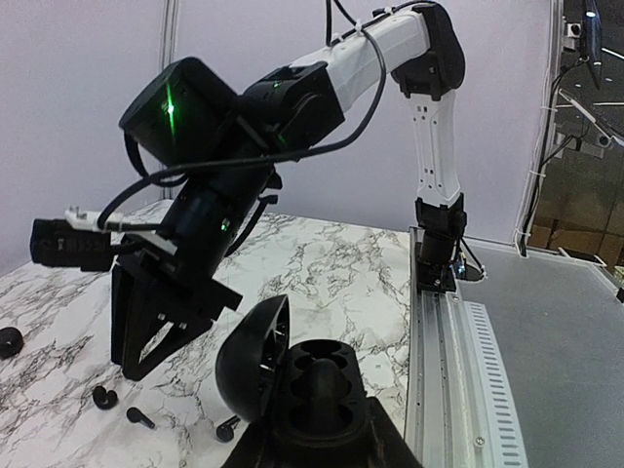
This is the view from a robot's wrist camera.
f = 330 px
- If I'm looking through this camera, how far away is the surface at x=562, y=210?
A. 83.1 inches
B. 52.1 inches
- A
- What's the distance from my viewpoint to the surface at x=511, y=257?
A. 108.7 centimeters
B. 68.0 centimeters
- B
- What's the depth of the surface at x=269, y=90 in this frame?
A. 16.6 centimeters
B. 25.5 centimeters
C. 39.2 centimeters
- B
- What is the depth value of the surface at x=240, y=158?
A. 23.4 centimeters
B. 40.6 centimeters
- A
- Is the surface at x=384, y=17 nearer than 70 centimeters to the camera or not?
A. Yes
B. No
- A
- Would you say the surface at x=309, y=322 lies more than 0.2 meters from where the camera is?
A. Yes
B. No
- A
